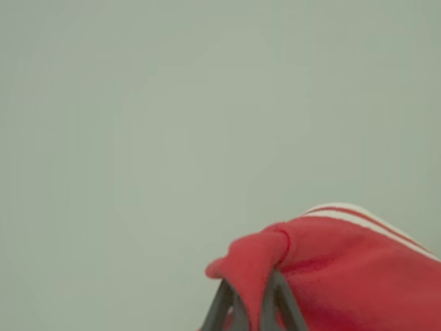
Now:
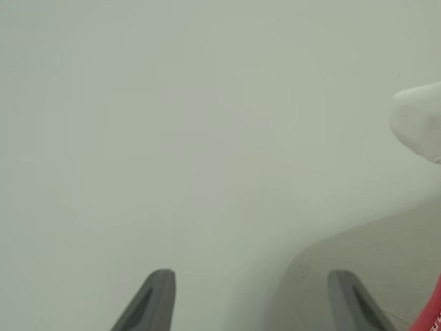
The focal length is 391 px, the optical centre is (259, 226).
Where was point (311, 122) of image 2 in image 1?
[399, 168]
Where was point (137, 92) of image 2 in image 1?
[234, 191]
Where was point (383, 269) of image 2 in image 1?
out of view
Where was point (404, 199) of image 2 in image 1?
out of view
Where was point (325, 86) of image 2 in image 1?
[405, 130]
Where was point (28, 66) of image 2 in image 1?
[140, 197]
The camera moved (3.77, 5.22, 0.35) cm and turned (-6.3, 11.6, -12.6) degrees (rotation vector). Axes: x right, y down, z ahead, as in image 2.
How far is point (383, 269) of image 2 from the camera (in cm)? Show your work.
Same point in image 1: out of view, so can't triangulate
Depth ≈ 57.1 cm
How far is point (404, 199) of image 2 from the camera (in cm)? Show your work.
Same point in image 1: out of view, so can't triangulate
Depth ≈ 102.6 cm
